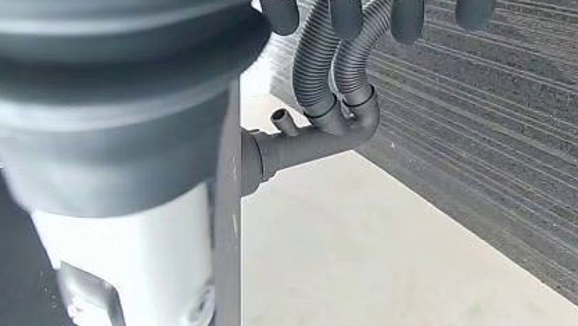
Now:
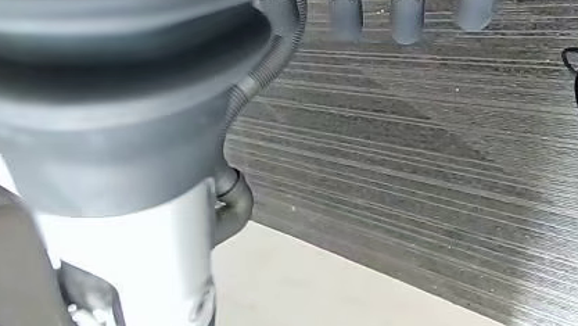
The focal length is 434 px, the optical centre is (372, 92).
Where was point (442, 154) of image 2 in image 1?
[577, 126]
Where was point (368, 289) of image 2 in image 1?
[453, 240]
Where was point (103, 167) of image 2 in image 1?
on the gripper
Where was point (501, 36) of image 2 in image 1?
out of view
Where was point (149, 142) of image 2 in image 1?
on the gripper
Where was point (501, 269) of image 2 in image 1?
out of view
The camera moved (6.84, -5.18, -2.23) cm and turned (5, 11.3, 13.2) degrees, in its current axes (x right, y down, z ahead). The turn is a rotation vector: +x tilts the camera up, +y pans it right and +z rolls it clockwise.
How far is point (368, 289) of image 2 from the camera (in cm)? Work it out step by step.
Same point in image 1: (453, 240)
Lens distortion: small
With the camera's turn undone = (453, 240) rotated by (-5, -11.3, -13.2) degrees = (404, 266)
Shift in x = 404 - 368 = 36 px
Pixels from centre = 404 - 372 = 32 px
Depth = (focal length * move right - pixels from centre * move ahead) / shift = (434 * 6.84 - 32 * (-2.23)) / 36 = (2968.56 - (-71.36)) / 36 = 3039.92 / 36 = 84.4 cm
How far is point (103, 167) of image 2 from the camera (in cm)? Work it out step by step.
Same point in image 1: it moves with the camera, so can't triangulate
Depth by eye: about 6.2 cm
